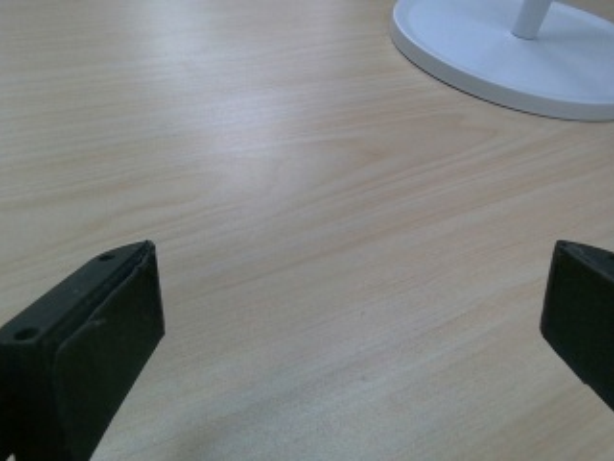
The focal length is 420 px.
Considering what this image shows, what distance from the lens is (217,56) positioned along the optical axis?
275mm

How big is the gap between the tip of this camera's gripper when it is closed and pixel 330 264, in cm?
5.6

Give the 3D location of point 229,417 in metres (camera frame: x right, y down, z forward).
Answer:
(-0.024, 0.057, 0.126)

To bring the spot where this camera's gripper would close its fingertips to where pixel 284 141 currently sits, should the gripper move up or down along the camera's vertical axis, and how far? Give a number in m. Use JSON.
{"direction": "up", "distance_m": 0.053}

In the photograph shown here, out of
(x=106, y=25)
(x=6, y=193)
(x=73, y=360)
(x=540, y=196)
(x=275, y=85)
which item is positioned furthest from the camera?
(x=106, y=25)

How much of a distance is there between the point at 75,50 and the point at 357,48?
0.189 m

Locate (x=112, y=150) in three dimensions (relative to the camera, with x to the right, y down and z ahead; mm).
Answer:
(-95, -39, 202)

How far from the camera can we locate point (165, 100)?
23.5 centimetres

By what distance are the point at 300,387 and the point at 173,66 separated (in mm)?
216

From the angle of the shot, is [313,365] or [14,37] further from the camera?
[14,37]

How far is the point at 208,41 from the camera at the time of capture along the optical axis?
28.8cm

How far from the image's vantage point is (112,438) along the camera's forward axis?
0.119 m

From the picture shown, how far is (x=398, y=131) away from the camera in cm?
23.4

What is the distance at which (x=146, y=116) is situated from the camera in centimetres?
22.3

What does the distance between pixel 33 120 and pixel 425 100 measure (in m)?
0.222

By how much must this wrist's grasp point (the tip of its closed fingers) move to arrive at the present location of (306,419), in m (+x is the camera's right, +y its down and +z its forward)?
(-0.012, 0.052, 0.015)

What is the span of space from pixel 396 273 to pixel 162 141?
133mm

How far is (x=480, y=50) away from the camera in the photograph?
11.46 inches

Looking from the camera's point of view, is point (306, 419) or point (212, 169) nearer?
point (306, 419)

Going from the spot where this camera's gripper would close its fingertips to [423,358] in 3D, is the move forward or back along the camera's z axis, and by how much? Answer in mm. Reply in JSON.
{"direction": "forward", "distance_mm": 32}

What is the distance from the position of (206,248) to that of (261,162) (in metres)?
0.059

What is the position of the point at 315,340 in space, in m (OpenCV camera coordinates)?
(0.003, 0.039, 0.145)

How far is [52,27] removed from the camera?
0.925ft

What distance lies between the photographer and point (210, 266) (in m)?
0.162

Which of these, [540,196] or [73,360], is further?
[540,196]

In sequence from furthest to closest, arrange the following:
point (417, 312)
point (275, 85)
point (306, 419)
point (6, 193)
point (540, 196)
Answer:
point (275, 85) → point (540, 196) → point (6, 193) → point (417, 312) → point (306, 419)

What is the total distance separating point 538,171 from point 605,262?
6.52 inches
